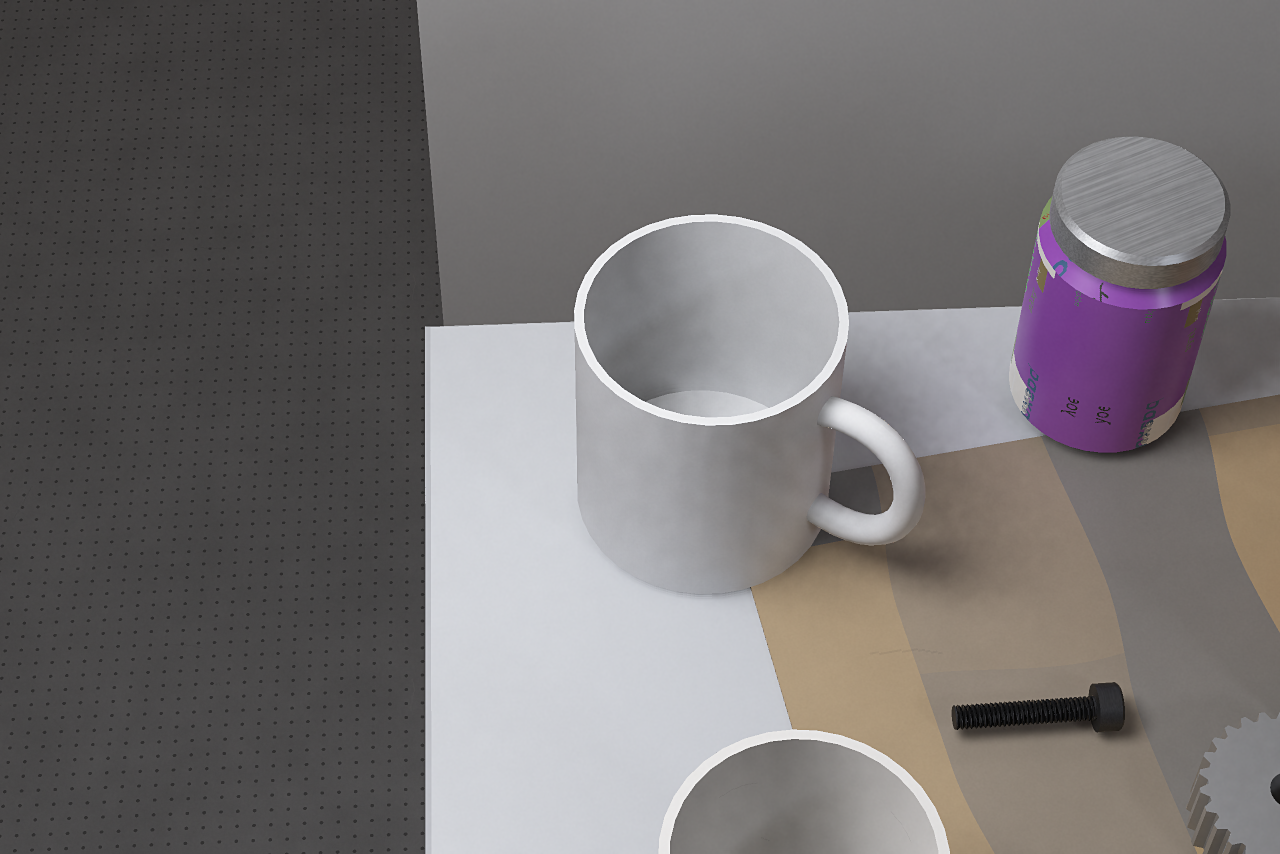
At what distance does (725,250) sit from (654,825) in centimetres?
18.4

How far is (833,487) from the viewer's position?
2.736 ft

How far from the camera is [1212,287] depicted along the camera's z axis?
786mm

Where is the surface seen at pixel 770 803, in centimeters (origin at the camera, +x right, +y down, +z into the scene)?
(3.7, 10.7, 69.9)

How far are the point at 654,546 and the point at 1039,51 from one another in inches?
19.00

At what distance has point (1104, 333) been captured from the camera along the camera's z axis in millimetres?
789

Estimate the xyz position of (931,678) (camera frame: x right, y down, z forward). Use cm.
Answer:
(9.3, 8.0, 78.9)

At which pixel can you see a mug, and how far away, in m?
(720, 355), 0.838 m

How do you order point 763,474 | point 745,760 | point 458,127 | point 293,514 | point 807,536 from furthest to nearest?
point 293,514 → point 458,127 → point 807,536 → point 763,474 → point 745,760

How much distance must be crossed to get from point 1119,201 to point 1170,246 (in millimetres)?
23

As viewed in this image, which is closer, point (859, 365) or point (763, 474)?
point (763, 474)

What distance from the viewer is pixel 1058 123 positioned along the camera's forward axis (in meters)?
1.22

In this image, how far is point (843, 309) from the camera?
76.3cm

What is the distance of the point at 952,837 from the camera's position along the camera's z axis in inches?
29.69

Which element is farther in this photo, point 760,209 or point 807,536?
point 760,209

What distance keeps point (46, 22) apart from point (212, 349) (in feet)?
1.20

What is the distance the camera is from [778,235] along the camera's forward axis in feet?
2.56

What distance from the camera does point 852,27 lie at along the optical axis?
116.1 centimetres
